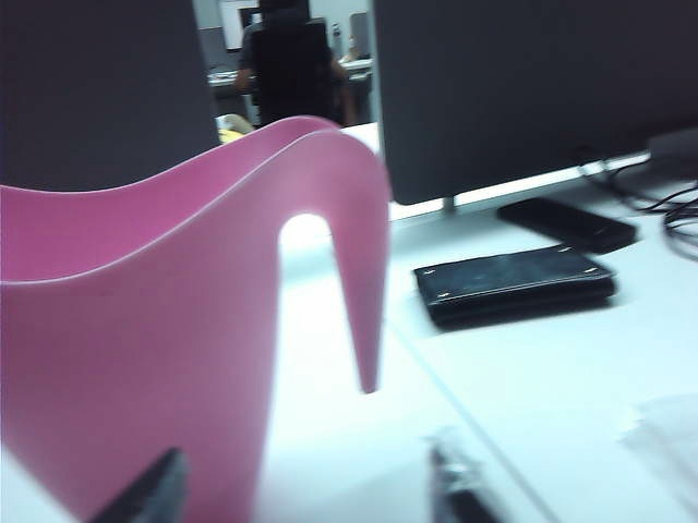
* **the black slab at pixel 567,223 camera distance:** 60cm.
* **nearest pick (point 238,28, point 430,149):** Point 430,149.
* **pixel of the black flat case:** 513,283
